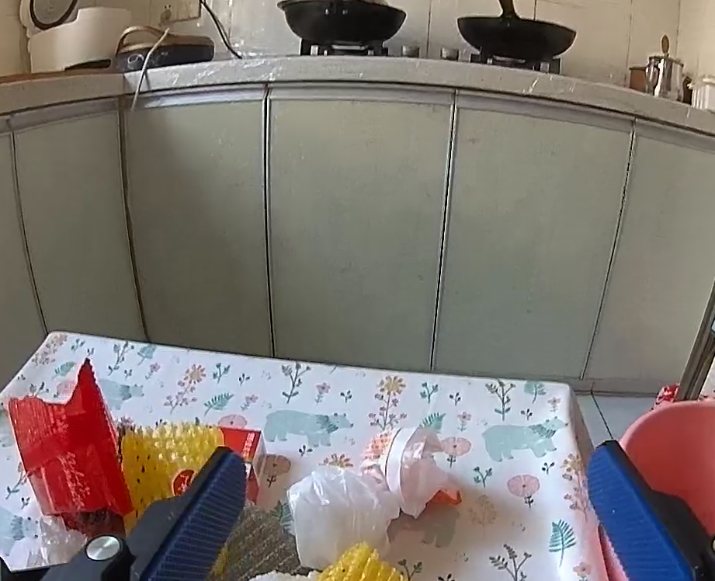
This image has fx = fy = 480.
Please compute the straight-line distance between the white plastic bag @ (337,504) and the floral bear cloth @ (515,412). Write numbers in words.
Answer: Eight inches
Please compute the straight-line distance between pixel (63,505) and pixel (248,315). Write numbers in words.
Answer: Thirty-nine inches
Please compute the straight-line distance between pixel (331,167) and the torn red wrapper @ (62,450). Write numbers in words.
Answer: Thirty-five inches
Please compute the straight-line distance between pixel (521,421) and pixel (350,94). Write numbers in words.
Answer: Thirty-one inches
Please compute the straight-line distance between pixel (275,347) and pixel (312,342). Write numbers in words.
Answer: Four inches
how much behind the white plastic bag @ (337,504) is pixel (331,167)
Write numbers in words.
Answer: Thirty-one inches
